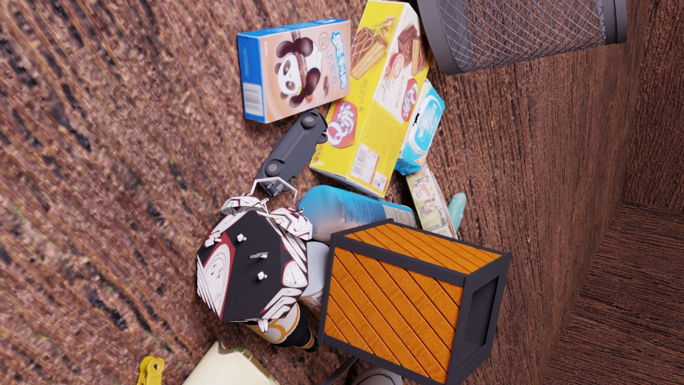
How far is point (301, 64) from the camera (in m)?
0.60
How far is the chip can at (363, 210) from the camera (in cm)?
78.5
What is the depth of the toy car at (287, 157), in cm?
63.9
